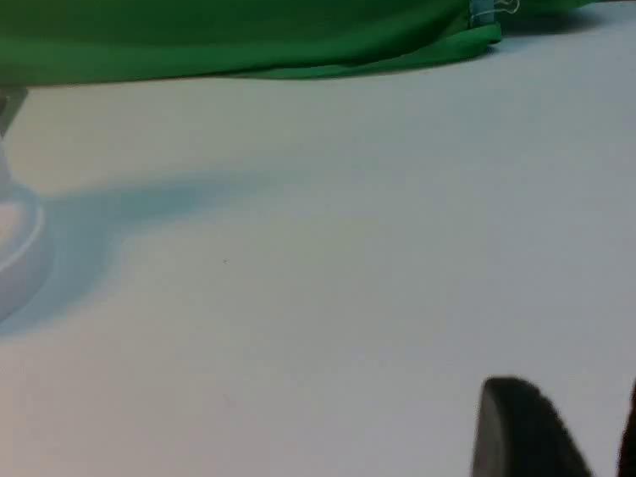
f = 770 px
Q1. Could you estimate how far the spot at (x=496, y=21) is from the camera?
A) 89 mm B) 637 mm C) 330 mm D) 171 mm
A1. B

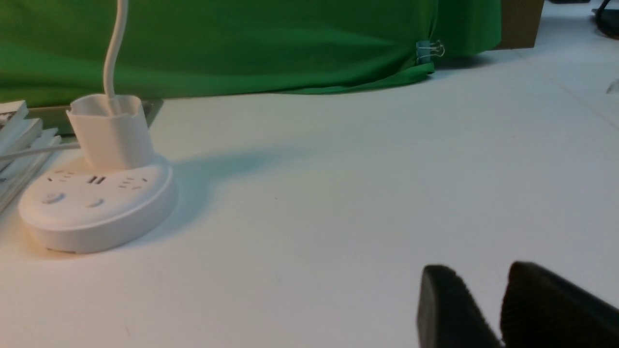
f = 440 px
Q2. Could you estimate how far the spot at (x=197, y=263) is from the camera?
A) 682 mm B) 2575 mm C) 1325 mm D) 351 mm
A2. D

